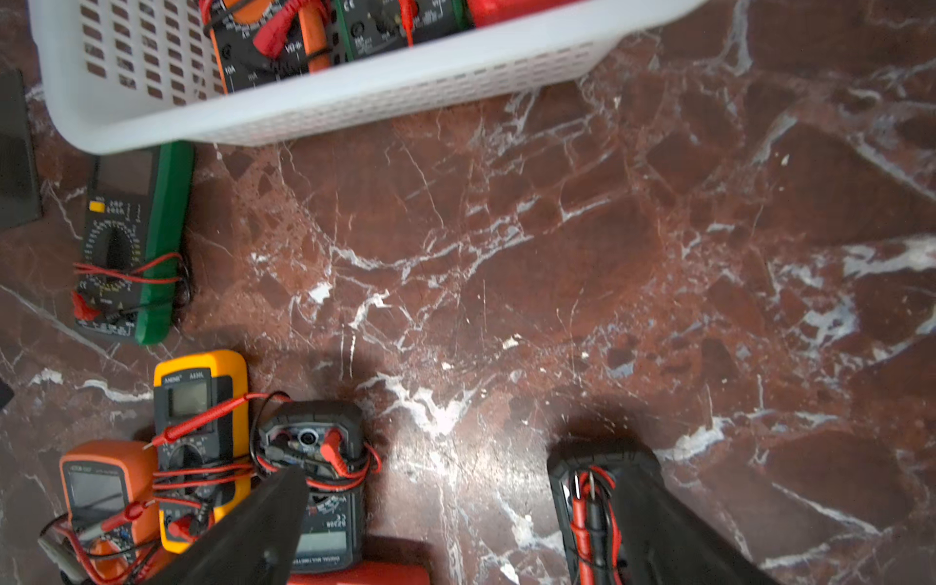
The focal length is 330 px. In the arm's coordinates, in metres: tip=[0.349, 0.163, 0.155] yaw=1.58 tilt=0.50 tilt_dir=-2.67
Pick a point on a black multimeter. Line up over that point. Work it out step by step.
Black multimeter: pixel (294, 431)
Where the gripper would land: (507, 364)
Gap right in the image: about -0.139 m
Gap up in the image: about -0.041 m
Image right, in the arm's axes = (cos(yaw), sin(yaw)) = (cos(1.58), sin(1.58)) = (-0.009, 1.000)
Image up, in the arm's axes = (-sin(yaw), cos(yaw)) = (-1.000, -0.009)
Move = gap right * image right + gap up * image up = -0.139 * (-0.009, 1.000) + (-0.041) * (-1.000, -0.009) = (0.042, -0.139) m
Target = tip + move = (0.349, 0.163) + (0.042, -0.139) = (0.391, 0.024) m
Length of the move = sqrt(0.042^2 + (-0.139)^2) = 0.145 m
Lined up before moving (within 0.02 m)? 0.145 >= 0.02, so no
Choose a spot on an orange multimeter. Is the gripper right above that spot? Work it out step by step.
Orange multimeter: pixel (108, 468)
Where the gripper would land: (507, 364)
Gap right in the image: about -0.325 m
Gap up in the image: about -0.092 m
Image right, in the arm's axes = (cos(yaw), sin(yaw)) = (cos(1.58), sin(1.58)) = (-0.009, 1.000)
Image up, in the arm's axes = (-sin(yaw), cos(yaw)) = (-1.000, -0.009)
Move = gap right * image right + gap up * image up = -0.325 * (-0.009, 1.000) + (-0.092) * (-1.000, -0.009) = (0.095, -0.324) m
Target = tip + move = (0.349, 0.163) + (0.095, -0.324) = (0.444, -0.161) m
Length of the move = sqrt(0.095^2 + (-0.324)^2) = 0.338 m
Lined up (within 0.02 m)? 0.338 >= 0.02, so no
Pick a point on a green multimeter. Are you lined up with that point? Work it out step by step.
Green multimeter: pixel (141, 181)
Where the gripper would land: (507, 364)
Gap right in the image: about -0.303 m
Gap up in the image: about 0.132 m
Image right, in the arm's axes = (cos(yaw), sin(yaw)) = (cos(1.58), sin(1.58)) = (-0.009, 1.000)
Image up, in the arm's axes = (-sin(yaw), cos(yaw)) = (-1.000, -0.009)
Move = gap right * image right + gap up * image up = -0.303 * (-0.009, 1.000) + 0.132 * (-1.000, -0.009) = (-0.129, -0.304) m
Target = tip + move = (0.349, 0.163) + (-0.129, -0.304) = (0.220, -0.141) m
Length of the move = sqrt((-0.129)^2 + (-0.304)^2) = 0.330 m
Lined up (within 0.02 m)? 0.330 >= 0.02, so no
